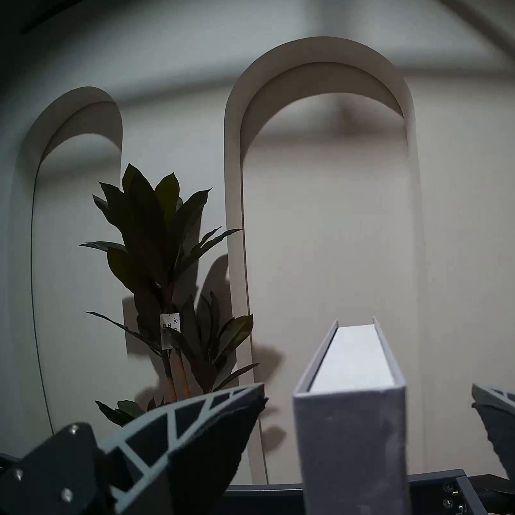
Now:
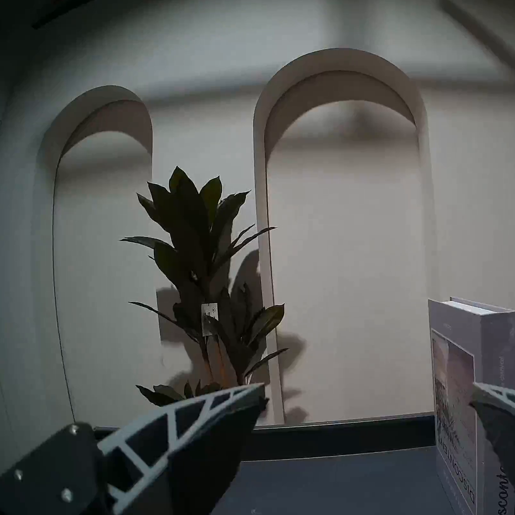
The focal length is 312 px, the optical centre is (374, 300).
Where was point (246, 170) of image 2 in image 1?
[215, 169]
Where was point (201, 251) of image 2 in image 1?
[159, 256]
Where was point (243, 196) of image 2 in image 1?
[204, 194]
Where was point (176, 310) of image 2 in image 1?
[139, 321]
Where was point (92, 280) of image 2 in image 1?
[66, 288]
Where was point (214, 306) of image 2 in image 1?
[176, 317]
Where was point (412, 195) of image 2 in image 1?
[400, 194]
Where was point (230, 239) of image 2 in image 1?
[194, 243]
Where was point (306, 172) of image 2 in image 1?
[284, 170]
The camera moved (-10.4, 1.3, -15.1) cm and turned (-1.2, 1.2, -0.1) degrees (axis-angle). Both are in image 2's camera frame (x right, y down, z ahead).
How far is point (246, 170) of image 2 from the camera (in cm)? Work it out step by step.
Same point in image 1: (215, 169)
Lens distortion: too large to triangulate
Depth ≈ 133.5 cm
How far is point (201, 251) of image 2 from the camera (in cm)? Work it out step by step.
Same point in image 1: (159, 256)
Lens distortion: too large to triangulate
Depth ≈ 112.9 cm
